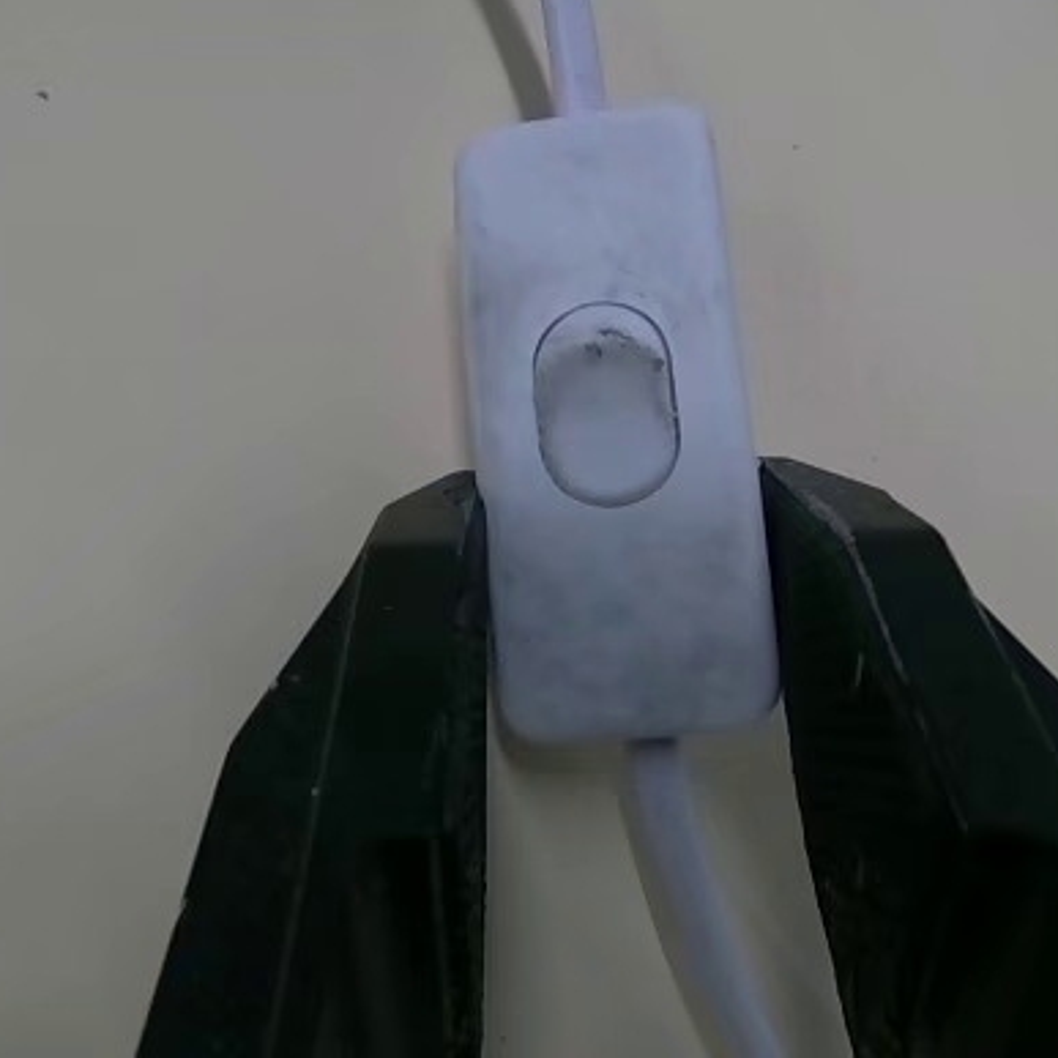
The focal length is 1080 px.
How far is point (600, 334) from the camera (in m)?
0.090
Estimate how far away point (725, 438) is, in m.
0.088
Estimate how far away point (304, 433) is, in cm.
10.7
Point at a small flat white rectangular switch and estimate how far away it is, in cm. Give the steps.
Position in the image: (613, 452)
Endpoints: (579, 118), (644, 737)
Apparent size = sqrt((644 - 579)^2 + (737 - 118)^2) = 622 px
True size: about 5.2 cm
Depth = focal length * true size / apparent size = 1080 * 5.2 / 622 = 9.0 cm
